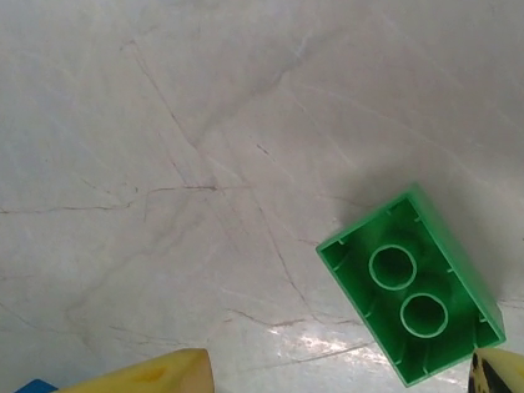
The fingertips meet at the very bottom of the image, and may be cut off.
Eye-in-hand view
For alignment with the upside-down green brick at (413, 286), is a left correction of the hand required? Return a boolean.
False

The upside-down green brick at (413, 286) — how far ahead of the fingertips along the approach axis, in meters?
0.045 m

